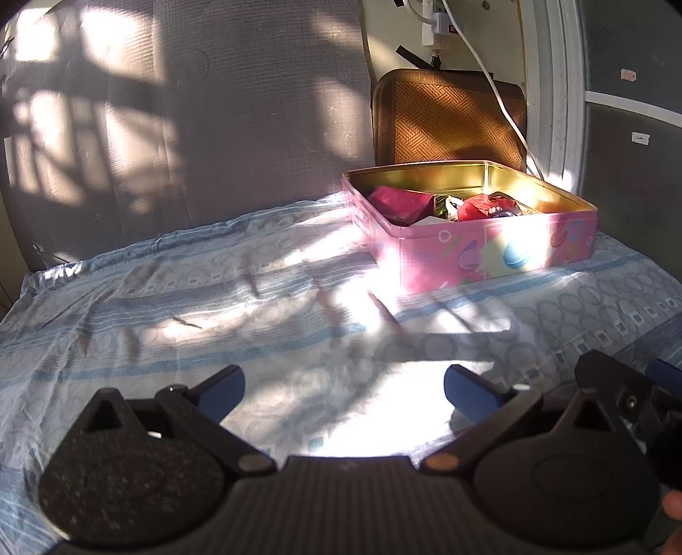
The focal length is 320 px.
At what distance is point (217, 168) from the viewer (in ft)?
1.578

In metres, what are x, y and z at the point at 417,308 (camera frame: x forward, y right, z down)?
(0.293, 0.065, 0.016)

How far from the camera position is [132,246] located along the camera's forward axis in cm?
48.1

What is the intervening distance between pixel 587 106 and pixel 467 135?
280 mm

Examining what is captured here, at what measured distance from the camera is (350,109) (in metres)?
0.487

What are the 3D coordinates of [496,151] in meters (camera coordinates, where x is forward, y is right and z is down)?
(0.579, 0.318, -0.301)

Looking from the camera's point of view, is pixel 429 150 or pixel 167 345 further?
pixel 429 150

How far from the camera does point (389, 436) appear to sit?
7.28 inches

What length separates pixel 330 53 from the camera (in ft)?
1.390

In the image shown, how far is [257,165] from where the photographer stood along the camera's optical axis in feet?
1.638

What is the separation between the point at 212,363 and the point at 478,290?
26.4 centimetres

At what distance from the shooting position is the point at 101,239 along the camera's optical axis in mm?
467

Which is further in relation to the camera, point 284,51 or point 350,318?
point 284,51

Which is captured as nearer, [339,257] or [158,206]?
[339,257]

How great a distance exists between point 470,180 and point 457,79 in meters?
0.211

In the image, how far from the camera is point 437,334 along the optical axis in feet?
0.852

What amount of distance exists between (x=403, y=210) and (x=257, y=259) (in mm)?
211
